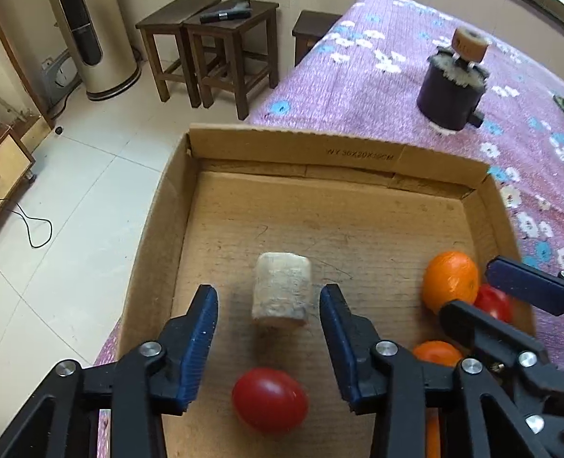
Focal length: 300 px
* **the red tomato at [271, 401]–the spot at pixel [375, 6] distance (cm):** 54.3
* **viewer distance to the spot at pixel [288, 369] (cm):** 13.3
* **shallow cardboard box pixel:** [297, 149]
* **the beige block vs the spot at pixel [247, 315] closest:** beige block
